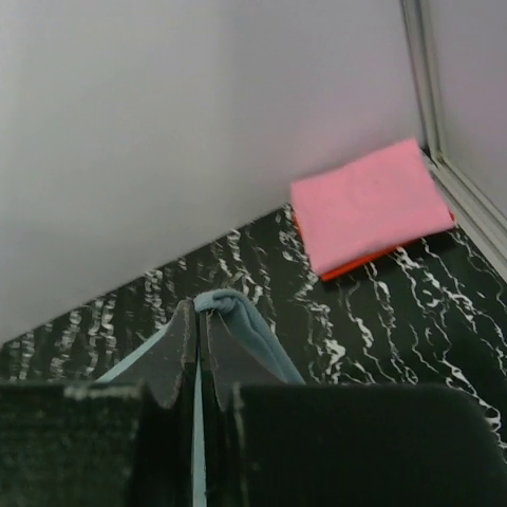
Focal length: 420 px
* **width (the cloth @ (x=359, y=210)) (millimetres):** 231
